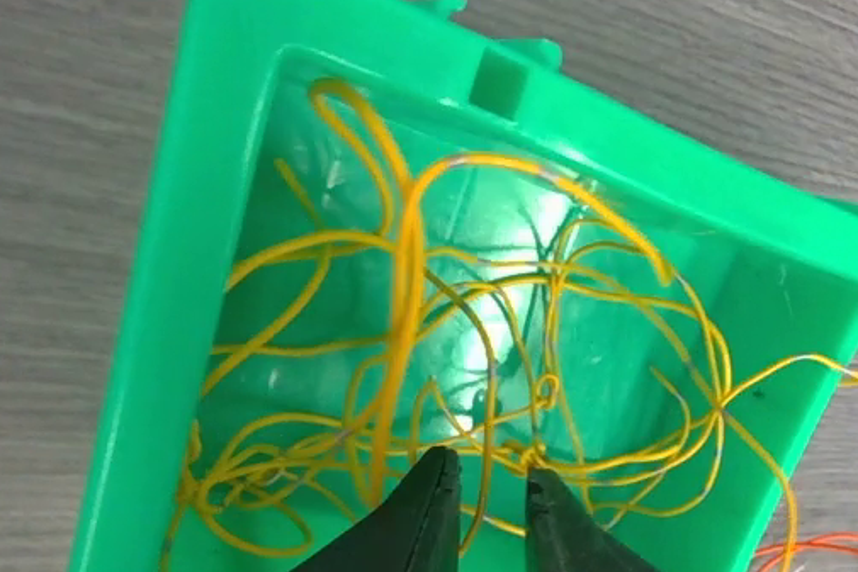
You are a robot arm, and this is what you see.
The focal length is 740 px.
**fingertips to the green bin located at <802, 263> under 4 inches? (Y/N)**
Y

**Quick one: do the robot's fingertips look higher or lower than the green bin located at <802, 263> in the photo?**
lower

